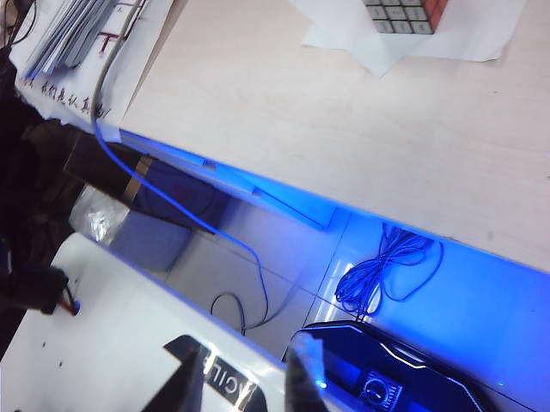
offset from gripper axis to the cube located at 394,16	10.6 centimetres right, 4.1 centimetres up
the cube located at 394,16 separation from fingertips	35.4 centimetres
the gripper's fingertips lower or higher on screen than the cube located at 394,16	lower
